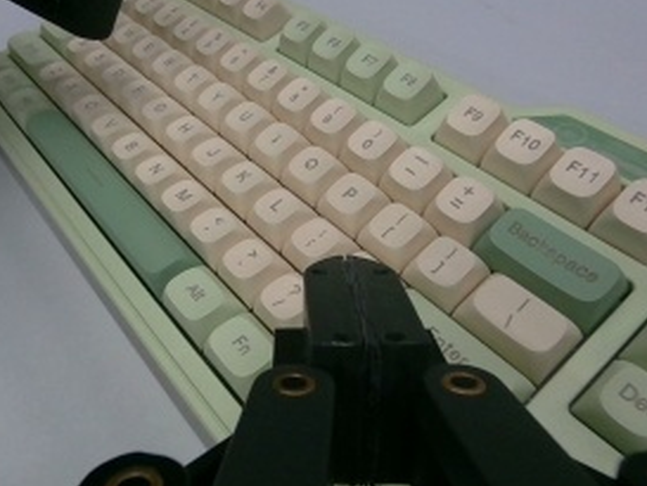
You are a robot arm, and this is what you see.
If the camera had to face away from the Enter key at [460, 352], which way would it rotate, right or left?
left

The Enter key at [460, 352] would fall on which page of a book spread, right or left, if the image is printed as-is?
right

